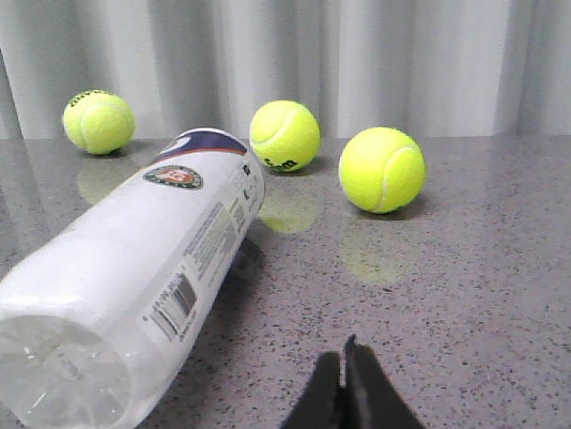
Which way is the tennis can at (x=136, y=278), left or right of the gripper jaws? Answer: Left.
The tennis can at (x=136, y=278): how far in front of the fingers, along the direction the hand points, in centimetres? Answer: 8.4cm.
